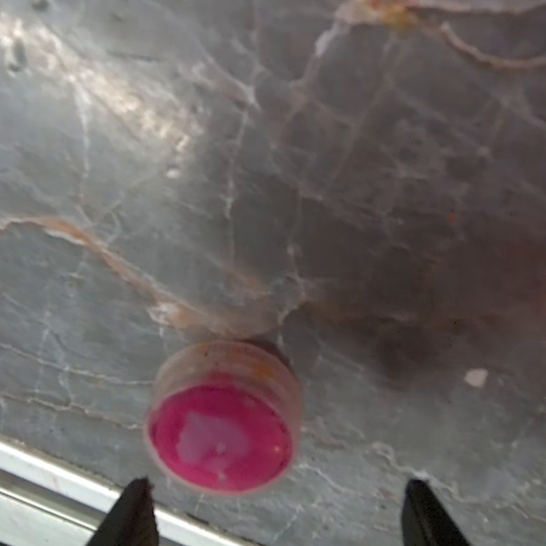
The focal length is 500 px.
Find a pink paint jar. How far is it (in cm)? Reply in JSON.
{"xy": [225, 416], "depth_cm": 10.3}
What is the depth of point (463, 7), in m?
0.08
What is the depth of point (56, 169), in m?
0.09
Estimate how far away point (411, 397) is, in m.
0.11
